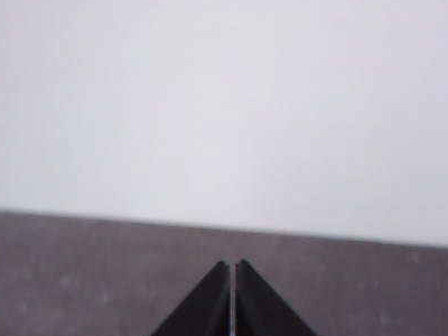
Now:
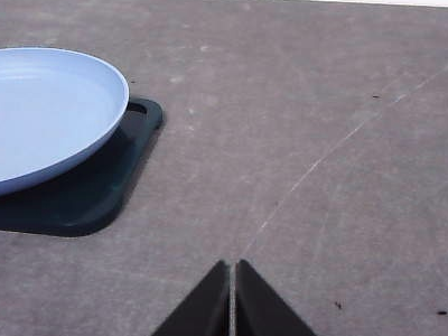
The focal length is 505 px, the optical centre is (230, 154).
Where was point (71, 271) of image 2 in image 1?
out of view
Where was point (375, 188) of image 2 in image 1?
out of view
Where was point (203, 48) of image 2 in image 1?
[383, 317]
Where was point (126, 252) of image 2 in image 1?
out of view
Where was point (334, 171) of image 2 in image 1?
out of view
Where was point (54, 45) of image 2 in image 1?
hidden
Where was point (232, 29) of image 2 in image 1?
[407, 289]
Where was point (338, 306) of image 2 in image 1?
out of view
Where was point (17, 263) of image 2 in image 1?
out of view
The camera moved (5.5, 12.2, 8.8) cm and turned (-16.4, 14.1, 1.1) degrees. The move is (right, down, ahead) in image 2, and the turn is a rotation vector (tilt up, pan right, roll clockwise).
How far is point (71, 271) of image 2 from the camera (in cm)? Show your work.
In image 1: out of view, so can't triangulate
Depth ≈ 27.9 cm
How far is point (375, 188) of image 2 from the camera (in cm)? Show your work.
In image 1: out of view, so can't triangulate
Depth ≈ 35.0 cm
